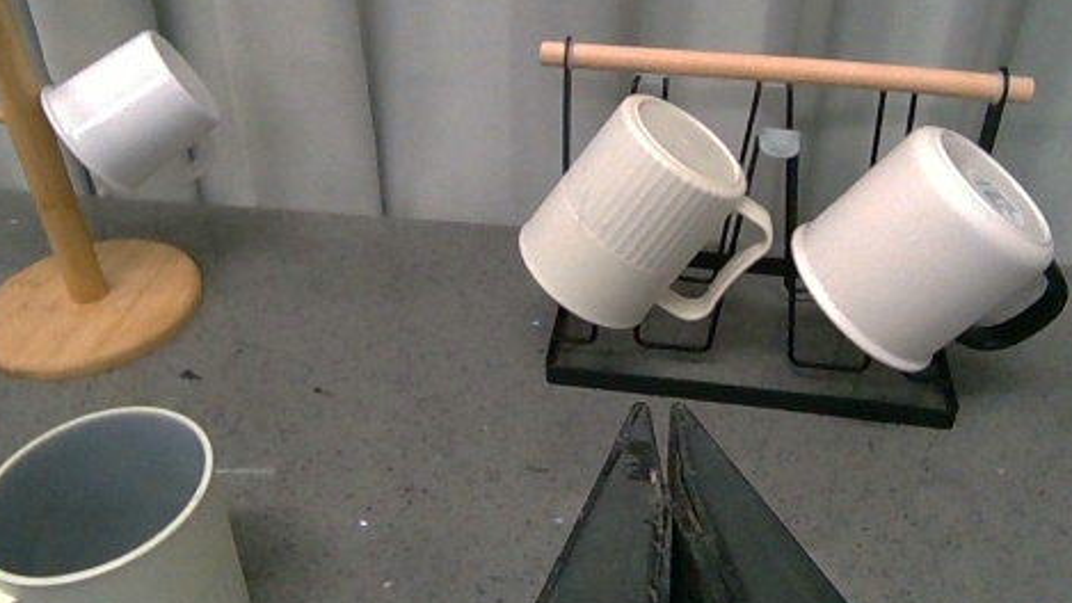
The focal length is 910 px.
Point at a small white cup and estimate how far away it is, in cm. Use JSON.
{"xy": [136, 110], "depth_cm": 49.0}
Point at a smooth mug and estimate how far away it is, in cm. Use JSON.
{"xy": [929, 256], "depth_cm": 40.9}
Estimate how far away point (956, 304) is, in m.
0.417
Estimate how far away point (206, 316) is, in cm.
57.0
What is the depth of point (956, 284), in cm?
41.1
